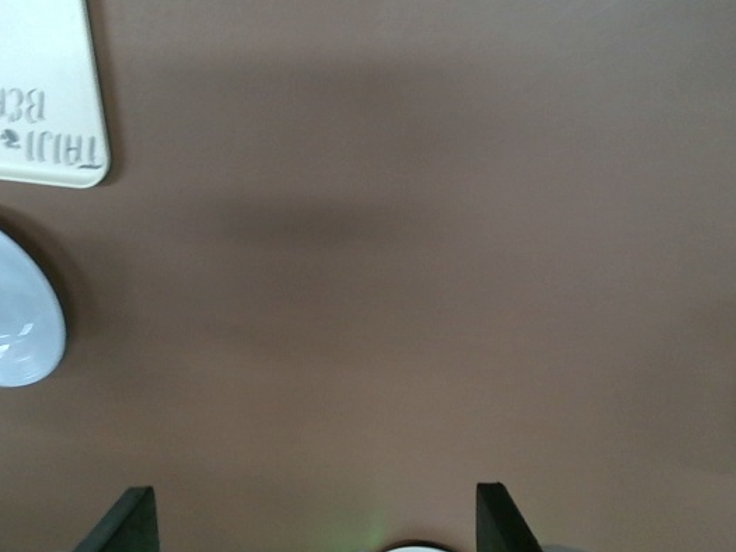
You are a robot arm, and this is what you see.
From the lens, the spot at pixel (586, 314) is about 48.5 cm away.
The depth of the spot at pixel (166, 360) exceeds that of the spot at pixel (593, 236) by 14.0 cm.
The spot at pixel (258, 87) appears at a camera distance of 45.3 cm.
From the lens, the spot at pixel (669, 201) is about 43.3 cm away.
Between the spot at pixel (495, 322) and the spot at pixel (79, 498), the nearer to the camera turns out to be the spot at pixel (495, 322).
Going straight from the spot at pixel (586, 314) to the spot at pixel (258, 87) covers 34.4 cm.
The actual distance between the spot at pixel (593, 236) and the spot at pixel (166, 360) is close to 45.4 cm.
